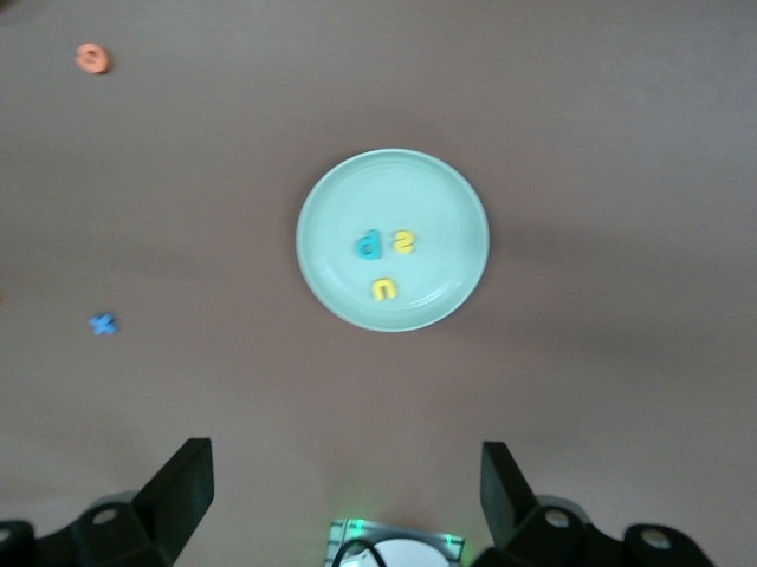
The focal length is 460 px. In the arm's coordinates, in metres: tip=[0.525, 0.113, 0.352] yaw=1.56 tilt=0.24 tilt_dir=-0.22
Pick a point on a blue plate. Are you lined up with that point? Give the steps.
Blue plate: at (393, 229)
Where the gripper would land: (383, 230)
Offset right in the image: about 0.010 m
Offset up in the image: about 0.001 m
Image right, in the arm's axes = (cos(yaw), sin(yaw)) = (cos(1.56), sin(1.56)) = (0.011, 1.000)
Image up, in the arm's axes = (-sin(yaw), cos(yaw)) = (-1.000, 0.011)
Move = offset right * image right + offset up * image up = 0.010 * (0.011, 1.000) + 0.001 * (-1.000, 0.011) = (-0.001, 0.010) m
Target = tip + move = (0.525, 0.113) + (-0.001, 0.010) = (0.524, 0.123) m
Length of the move = sqrt((-0.001)^2 + 0.010^2) = 0.010 m
Lined up (within 0.02 m)? 0.010 < 0.02, so yes
